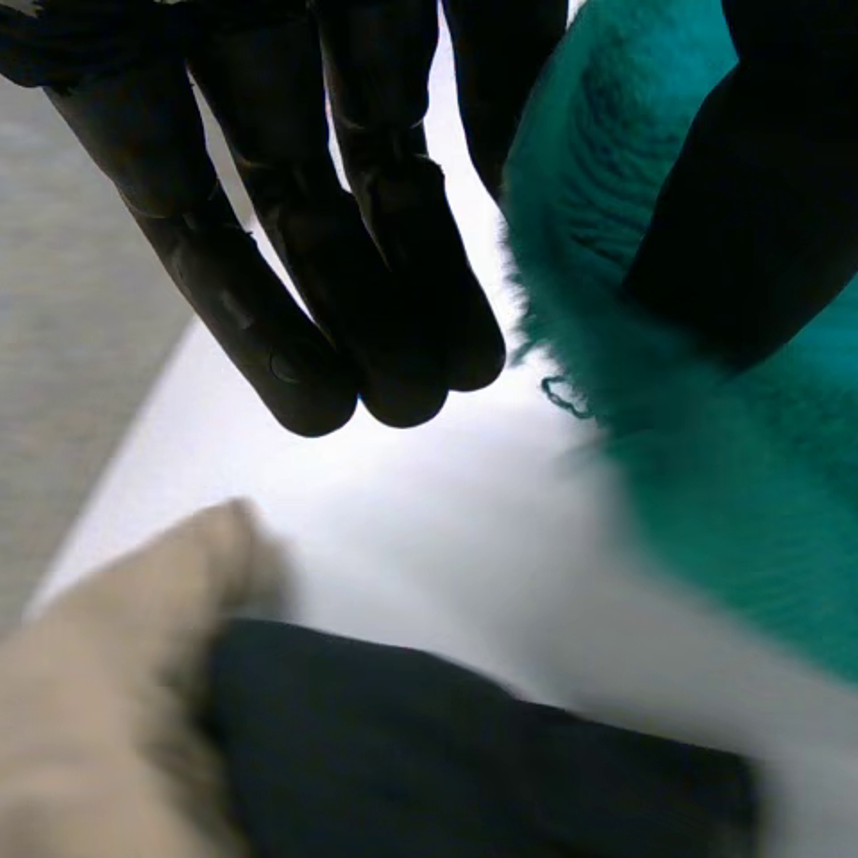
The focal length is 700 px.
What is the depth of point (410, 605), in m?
0.31
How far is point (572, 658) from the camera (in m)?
0.25
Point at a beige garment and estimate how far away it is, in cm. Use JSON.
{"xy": [63, 749], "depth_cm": 22.0}
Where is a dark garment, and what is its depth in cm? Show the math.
Position in the image: (365, 749)
Endpoints: (215, 739), (658, 739)
Span in the image = 658 - 215 = 443 px
Real span ≈ 14.1 cm
Distance from the camera = focal length * real span / span in the image = 700 * 14.1 / 443 = 22.3 cm
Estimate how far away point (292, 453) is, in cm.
42.4
